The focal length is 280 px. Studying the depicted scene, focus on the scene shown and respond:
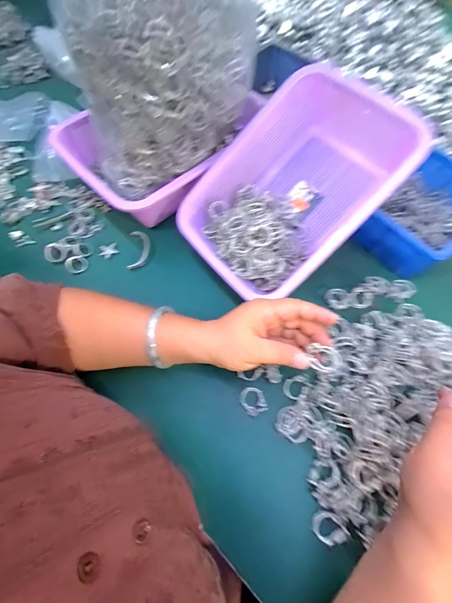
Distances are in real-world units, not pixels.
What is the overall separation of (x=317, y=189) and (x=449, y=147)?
0.882 feet

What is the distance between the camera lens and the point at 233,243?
335mm

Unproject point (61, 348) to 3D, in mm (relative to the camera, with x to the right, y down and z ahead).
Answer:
(-156, 44, 272)

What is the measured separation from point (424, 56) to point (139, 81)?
25.46 inches

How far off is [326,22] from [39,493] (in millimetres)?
865

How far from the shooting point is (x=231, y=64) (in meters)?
0.28

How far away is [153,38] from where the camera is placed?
0.794ft

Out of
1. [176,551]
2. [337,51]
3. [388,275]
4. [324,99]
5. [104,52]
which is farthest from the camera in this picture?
[337,51]

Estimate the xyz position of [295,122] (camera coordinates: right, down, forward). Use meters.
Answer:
(0.094, -0.240, 0.373)

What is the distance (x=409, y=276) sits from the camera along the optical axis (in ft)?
1.26

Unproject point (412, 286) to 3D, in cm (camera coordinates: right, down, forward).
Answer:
(25.6, -2.1, 37.6)

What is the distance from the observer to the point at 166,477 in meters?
0.25

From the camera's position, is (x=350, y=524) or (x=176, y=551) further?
(x=350, y=524)

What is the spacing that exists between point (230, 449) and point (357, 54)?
30.16 inches

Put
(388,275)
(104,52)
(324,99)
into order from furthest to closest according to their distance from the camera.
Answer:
(388,275)
(324,99)
(104,52)

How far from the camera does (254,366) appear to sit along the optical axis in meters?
0.27

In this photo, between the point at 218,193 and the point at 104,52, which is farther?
the point at 218,193

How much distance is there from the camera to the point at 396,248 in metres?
0.38

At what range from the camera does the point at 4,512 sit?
0.15m

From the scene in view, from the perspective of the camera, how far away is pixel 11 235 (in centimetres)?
42.4

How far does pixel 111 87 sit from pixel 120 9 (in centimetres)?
6.1

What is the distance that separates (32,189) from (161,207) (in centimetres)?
23.9
